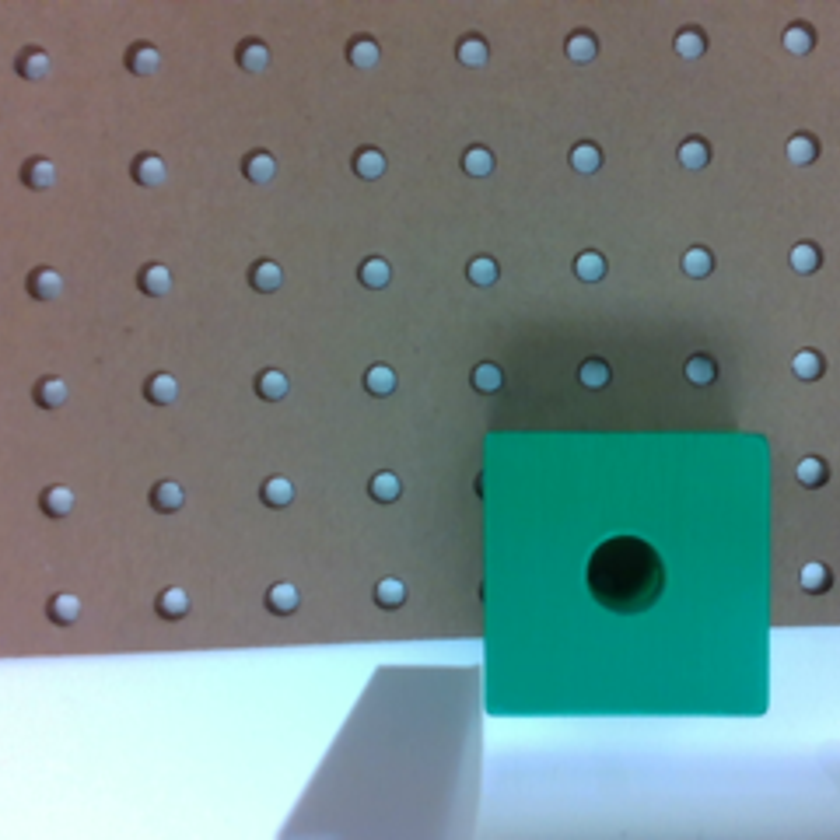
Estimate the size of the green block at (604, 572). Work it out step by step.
Real span: about 5.6 cm
Edges: (488, 572), (768, 572)
Apparent span = 768 - 488 = 280 px
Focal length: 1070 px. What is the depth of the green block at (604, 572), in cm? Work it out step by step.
Depth = focal length * real span / apparent span = 1070 * 5.6 / 280 = 21.4 cm
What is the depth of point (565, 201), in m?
0.244
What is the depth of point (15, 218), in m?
0.242
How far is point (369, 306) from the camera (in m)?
0.244
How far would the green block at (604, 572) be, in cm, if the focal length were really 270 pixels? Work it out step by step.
Depth = focal length * real span / apparent span = 270 * 5.6 / 280 = 5.4 cm
